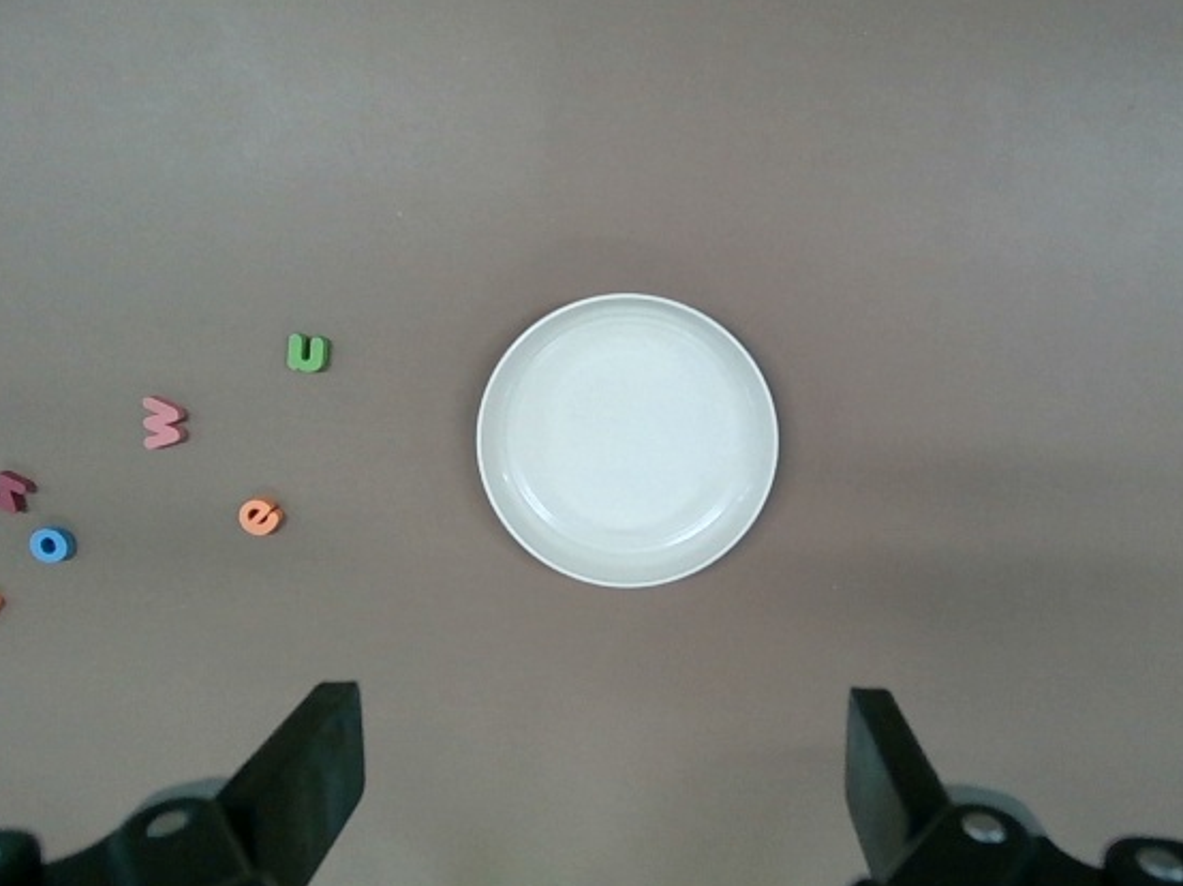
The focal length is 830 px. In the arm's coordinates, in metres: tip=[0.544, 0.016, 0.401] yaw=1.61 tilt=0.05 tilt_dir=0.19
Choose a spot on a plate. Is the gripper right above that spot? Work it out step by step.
Plate: pixel (625, 429)
Where the gripper would land: (640, 398)
Gap right in the image ≈ -0.011 m
Gap up in the image ≈ -0.021 m
Image right, in the arm's axes = (cos(yaw), sin(yaw)) = (cos(1.61), sin(1.61)) = (-0.039, 0.999)
Image up, in the arm's axes = (-sin(yaw), cos(yaw)) = (-0.999, -0.039)
Move = gap right · image right + gap up · image up = -0.011 · (-0.039, 0.999) + (-0.021) · (-0.999, -0.039) = (0.021, -0.010) m
Goal = tip + move = (0.544, 0.016) + (0.021, -0.010) = (0.565, 0.006) m
Distance to move = √(0.021² + (-0.010)²) = 0.023 m
Lined up (within 0.02 m)? 0.023 ≥ 0.02, so no
